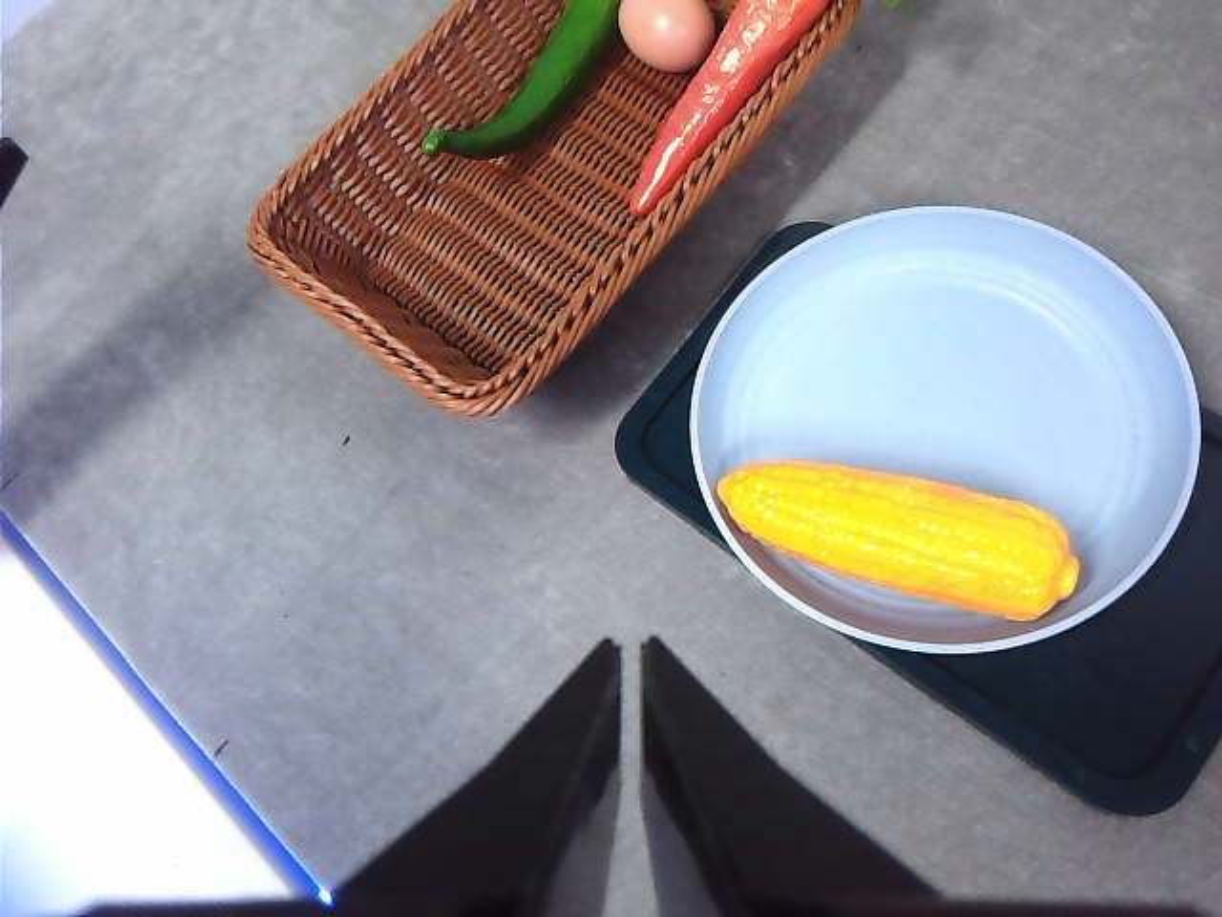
Q1. To slide the orange-yellow corn away from the green pepper at column 579, row 39, which way do I push it, left or right, from the camera's view?
A1. Right

Q2. Quick one: tapping the orange-yellow corn to move it nearer the peach-coloured egg at column 669, row 33. left or right side, as seen in the image?
A2. Right

Q3. Would the black tray at column 1110, row 705 be cut away before the middle if you cropped the photo bit by bit from its left side?
A3. No

Q4. Discarding the one that sits lower in the picture, which of the orange-yellow corn or the peach-coloured egg at column 669, row 33 is kept?
A4. The peach-coloured egg

